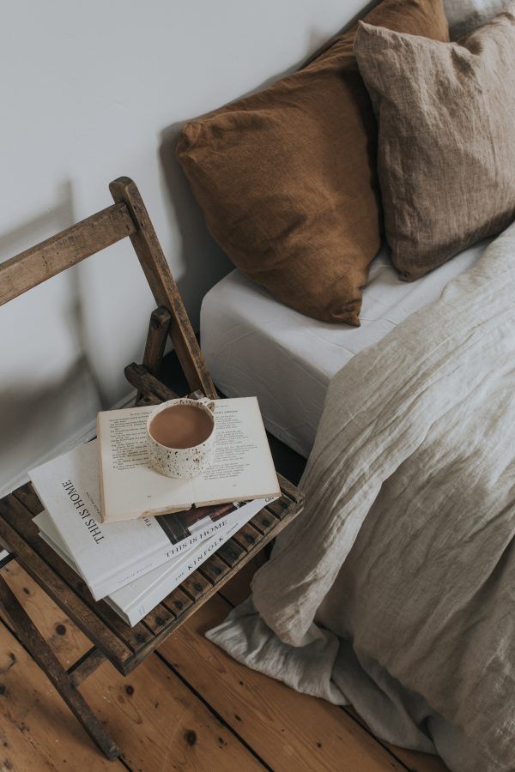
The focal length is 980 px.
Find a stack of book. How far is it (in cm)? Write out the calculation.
Location: (151, 505)
Edge pixels: (53, 548), (269, 452)
Size in pixels = √((269 - 53)² + (548 - 452)²) = 236 px
Physical size ≈ 29.0 cm
Depth = focal length · physical size / size in pixels = 980 · 29.0 / 236 = 120.4 cm
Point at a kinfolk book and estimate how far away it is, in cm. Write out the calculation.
Location: (159, 576)
Edge pixels: (78, 573), (267, 503)
Size in pixels = √((267 - 78)² + (573 - 503)²) = 202 px
Physical size ≈ 24.5 cm
Depth = focal length · physical size / size in pixels = 980 · 24.5 / 202 = 118.9 cm
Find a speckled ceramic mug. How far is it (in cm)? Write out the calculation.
Location: (182, 455)
Edge pixels: (170, 476), (203, 397)
Size in pixels = √((203 - 170)² + (476 - 397)²) = 86 px
Physical size ≈ 10.4 cm
Depth = focal length · physical size / size in pixels = 980 · 10.4 / 86 = 118.5 cm
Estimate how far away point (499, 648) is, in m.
1.26
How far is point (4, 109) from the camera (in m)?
1.15
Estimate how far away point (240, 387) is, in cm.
156.9
